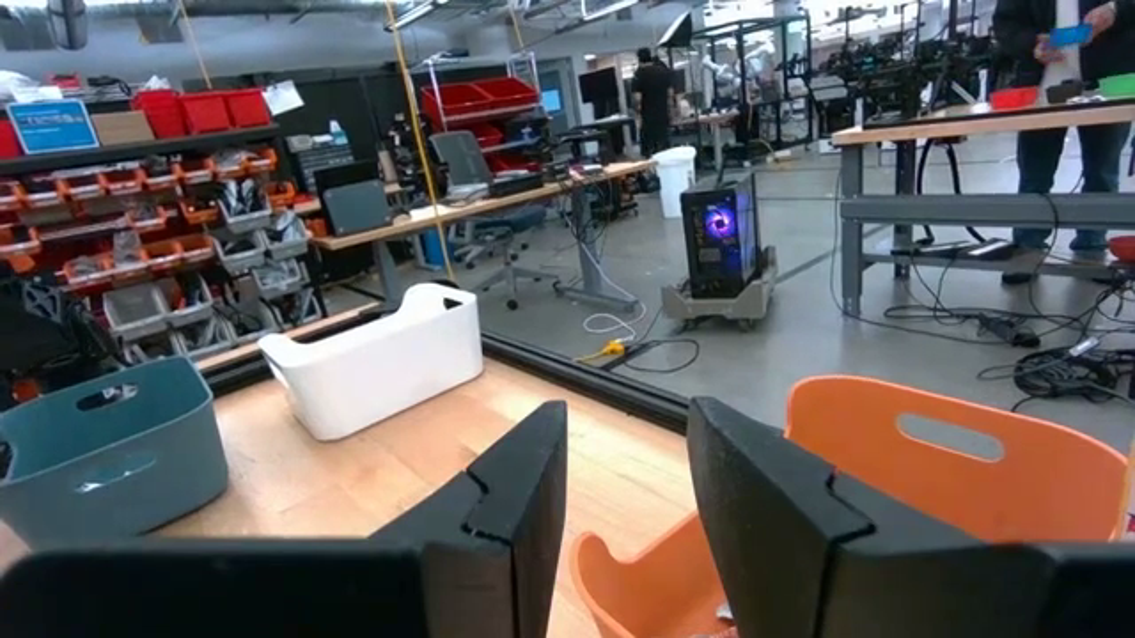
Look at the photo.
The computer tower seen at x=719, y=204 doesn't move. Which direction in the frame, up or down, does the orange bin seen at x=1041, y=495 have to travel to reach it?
up
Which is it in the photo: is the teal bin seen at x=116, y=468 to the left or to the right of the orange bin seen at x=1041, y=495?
left
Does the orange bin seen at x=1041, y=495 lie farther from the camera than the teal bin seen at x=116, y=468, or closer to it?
closer
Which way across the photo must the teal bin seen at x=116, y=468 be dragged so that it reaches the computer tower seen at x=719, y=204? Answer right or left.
right
